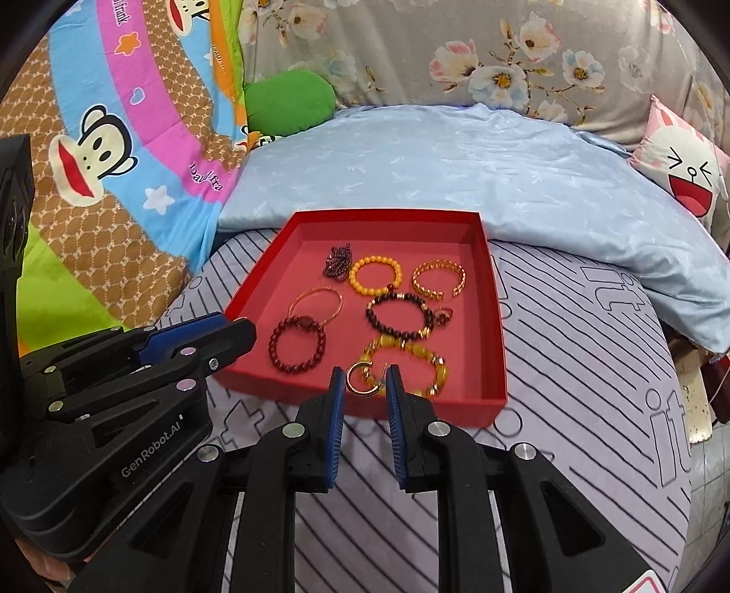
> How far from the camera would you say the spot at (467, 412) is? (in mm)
166
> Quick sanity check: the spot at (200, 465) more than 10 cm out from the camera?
nope
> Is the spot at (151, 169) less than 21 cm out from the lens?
nope
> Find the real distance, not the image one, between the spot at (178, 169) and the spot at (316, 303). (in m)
0.427
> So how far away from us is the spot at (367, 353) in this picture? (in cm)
24.4
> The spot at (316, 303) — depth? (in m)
0.302
